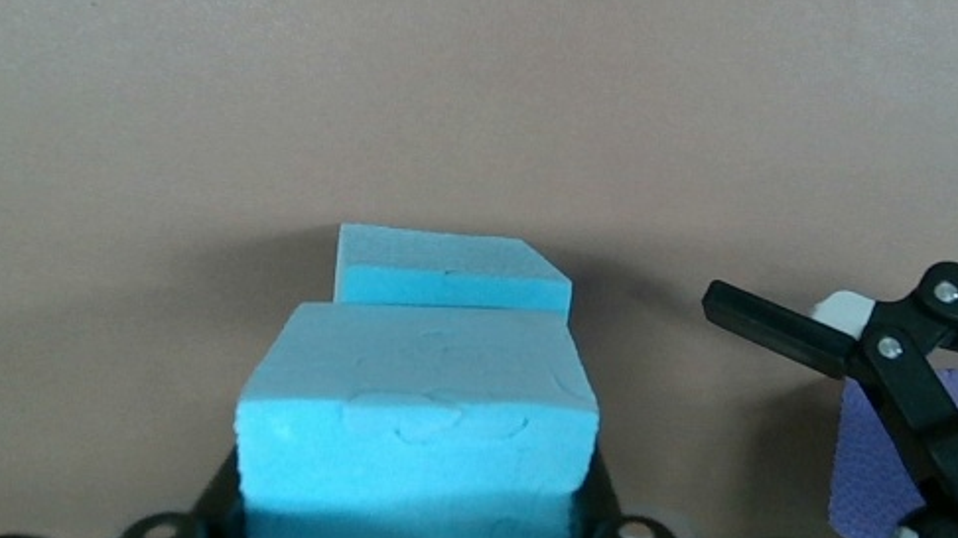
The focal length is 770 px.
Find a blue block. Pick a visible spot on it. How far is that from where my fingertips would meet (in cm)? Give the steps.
Where the fingertips would meet: at (419, 462), depth ≈ 16.4 cm
Blue block: at (414, 440), depth ≈ 12.2 cm
Forward = object depth − fingertip depth = 12.2 − 16.4 = -4.2 cm
Right of the fingertips ≈ 0.2 cm
Down from the fingertips ≈ -2.0 cm
Total distance = √(forward² + right² + down²) = √((-4.2)² + 0.2² + (-2.0)²) = 4.7 cm
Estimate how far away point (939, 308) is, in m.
0.182
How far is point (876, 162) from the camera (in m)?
0.275
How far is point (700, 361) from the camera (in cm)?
27.0
